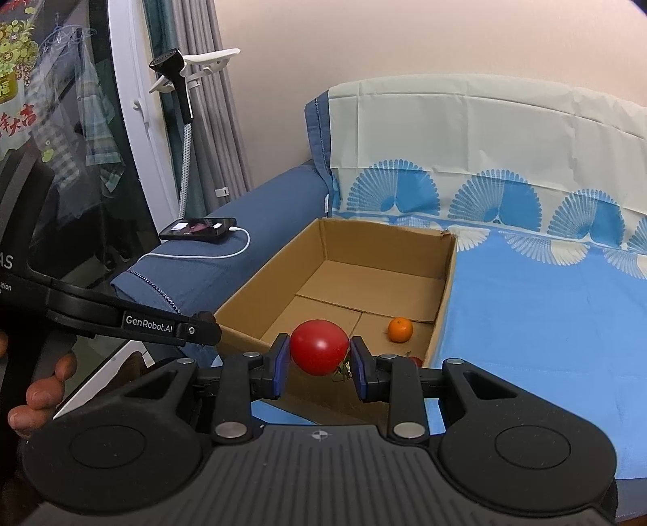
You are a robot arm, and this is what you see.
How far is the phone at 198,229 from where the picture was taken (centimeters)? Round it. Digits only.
56
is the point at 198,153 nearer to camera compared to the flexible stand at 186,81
no
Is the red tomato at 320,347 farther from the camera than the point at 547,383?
no
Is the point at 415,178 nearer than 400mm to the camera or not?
no
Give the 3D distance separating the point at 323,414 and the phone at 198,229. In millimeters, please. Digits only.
413
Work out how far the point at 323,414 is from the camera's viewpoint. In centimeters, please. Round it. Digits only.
36
